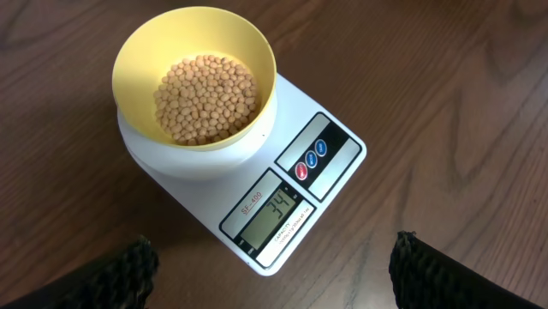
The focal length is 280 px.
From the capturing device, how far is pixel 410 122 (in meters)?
0.292

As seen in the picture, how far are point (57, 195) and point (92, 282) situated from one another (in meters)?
0.240

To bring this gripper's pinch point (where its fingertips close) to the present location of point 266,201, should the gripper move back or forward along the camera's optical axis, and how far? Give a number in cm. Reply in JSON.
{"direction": "forward", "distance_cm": 14.6}

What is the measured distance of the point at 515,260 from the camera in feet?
0.832

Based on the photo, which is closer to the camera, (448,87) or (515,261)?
(515,261)

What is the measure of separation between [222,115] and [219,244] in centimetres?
11.3

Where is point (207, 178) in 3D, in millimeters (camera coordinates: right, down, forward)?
(-59, 20, 238)

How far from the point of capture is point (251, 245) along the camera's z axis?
231 mm

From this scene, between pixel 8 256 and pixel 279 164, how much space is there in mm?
247

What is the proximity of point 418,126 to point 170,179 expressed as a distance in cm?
25.1

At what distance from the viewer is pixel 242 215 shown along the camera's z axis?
0.235m

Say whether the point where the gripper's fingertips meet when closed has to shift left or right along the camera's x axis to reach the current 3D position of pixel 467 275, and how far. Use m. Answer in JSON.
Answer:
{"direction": "right", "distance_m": 0.049}

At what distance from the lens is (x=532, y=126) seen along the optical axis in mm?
296

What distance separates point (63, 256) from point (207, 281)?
0.419 ft

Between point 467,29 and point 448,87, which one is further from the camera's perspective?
point 467,29

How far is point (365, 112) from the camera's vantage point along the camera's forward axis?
293 mm

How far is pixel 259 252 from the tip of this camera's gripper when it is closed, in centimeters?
14.3

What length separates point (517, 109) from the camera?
0.991ft

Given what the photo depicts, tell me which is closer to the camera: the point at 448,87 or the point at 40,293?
the point at 40,293

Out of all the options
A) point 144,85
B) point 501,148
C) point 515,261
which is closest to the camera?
point 144,85

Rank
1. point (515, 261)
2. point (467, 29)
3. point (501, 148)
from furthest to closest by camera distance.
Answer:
point (467, 29), point (501, 148), point (515, 261)

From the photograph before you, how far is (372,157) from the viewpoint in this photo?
0.278m

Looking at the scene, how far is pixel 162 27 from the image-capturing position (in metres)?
0.222

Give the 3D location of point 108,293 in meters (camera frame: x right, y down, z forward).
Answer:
(-0.049, 0.040, 0.080)

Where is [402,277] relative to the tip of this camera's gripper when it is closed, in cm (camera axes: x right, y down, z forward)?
(4.5, 0.9, 0.2)

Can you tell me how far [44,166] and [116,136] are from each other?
0.069 metres

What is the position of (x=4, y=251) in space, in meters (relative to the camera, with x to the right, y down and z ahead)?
(-0.236, 0.083, 0.239)
